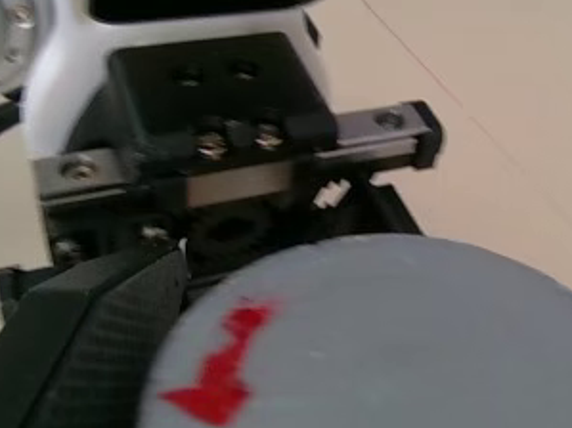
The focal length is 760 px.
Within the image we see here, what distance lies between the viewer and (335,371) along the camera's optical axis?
0.073 metres

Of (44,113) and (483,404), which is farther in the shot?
(44,113)

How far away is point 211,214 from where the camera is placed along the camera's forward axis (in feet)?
0.484

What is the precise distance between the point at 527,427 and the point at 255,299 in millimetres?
31

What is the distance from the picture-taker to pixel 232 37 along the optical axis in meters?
0.150

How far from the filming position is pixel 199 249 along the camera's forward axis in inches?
5.98

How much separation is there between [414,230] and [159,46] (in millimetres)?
61

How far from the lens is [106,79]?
0.150 meters

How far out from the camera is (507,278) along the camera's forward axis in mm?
83

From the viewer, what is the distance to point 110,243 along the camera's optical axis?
14.5 cm

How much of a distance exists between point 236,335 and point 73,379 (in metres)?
0.017

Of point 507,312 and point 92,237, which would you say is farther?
point 92,237

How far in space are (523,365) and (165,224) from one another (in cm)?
8.7

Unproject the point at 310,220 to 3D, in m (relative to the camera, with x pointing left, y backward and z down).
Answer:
(-0.006, -0.159, 0.001)

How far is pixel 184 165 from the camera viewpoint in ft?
0.443

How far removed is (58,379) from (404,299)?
0.035m

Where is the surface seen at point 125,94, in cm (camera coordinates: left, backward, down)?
(2.8, -14.0, -2.1)

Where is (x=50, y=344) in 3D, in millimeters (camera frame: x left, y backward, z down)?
(20, -69, 11)

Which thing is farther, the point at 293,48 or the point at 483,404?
the point at 293,48

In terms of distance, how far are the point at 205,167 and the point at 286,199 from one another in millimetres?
22

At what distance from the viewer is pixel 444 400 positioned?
6.9cm
